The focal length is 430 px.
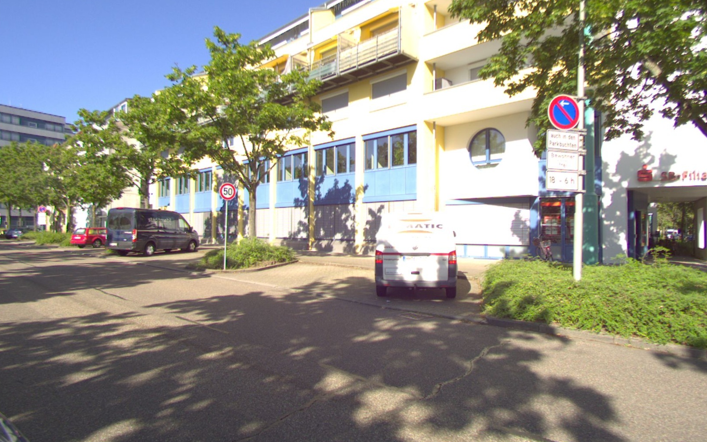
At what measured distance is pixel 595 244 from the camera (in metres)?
15.3

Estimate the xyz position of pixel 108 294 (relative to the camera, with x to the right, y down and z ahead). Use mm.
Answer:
(-5753, 1667, 10165)

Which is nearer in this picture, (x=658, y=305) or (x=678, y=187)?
(x=658, y=305)

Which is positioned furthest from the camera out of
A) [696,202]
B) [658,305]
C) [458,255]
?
[696,202]

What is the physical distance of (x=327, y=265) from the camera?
1726 centimetres

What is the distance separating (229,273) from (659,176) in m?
16.4

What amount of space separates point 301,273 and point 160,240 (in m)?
12.1

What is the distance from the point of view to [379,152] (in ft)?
79.5

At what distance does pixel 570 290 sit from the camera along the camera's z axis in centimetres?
693

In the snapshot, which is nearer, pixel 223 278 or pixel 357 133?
pixel 223 278

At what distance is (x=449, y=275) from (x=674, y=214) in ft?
120

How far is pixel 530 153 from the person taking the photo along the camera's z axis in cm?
1845

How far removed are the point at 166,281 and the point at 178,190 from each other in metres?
28.7

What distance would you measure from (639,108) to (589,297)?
7809 millimetres

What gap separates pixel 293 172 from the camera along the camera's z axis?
27.3m

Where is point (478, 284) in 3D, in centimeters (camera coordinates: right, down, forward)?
(344, 169, 1200)

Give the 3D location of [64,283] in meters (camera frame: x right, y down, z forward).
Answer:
(-7.92, 1.67, 11.83)

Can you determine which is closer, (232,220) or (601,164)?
(601,164)

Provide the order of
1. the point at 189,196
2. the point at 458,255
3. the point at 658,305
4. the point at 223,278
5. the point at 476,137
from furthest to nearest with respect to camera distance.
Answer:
1. the point at 189,196
2. the point at 476,137
3. the point at 223,278
4. the point at 458,255
5. the point at 658,305

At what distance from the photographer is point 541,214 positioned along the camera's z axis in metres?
19.0

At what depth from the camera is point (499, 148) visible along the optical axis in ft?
64.9

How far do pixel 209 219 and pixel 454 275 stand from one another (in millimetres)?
29261

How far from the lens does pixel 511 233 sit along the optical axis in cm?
1955
